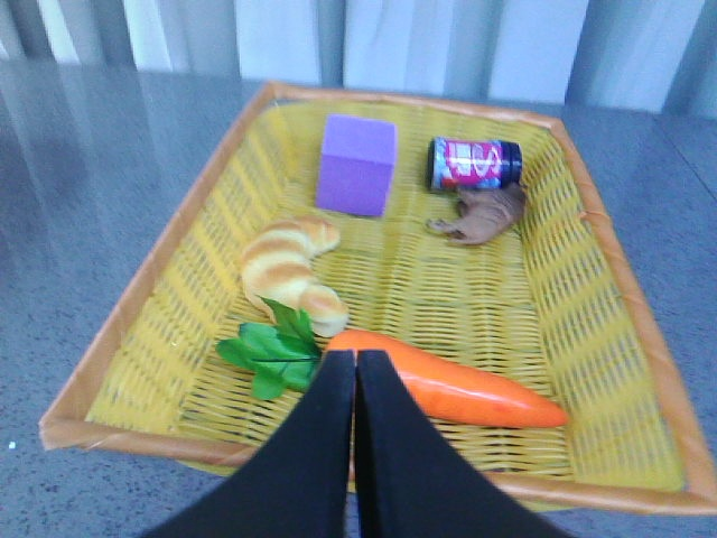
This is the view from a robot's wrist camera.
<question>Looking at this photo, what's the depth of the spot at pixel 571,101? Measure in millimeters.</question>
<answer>705mm</answer>
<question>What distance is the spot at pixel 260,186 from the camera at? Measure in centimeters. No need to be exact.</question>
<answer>46cm</answer>
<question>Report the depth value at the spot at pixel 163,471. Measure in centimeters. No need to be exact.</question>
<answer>30cm</answer>
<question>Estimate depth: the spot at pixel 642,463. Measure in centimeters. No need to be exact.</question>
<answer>26cm</answer>
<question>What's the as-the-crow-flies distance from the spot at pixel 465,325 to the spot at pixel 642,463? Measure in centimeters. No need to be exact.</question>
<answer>14cm</answer>
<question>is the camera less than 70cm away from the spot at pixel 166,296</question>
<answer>yes</answer>
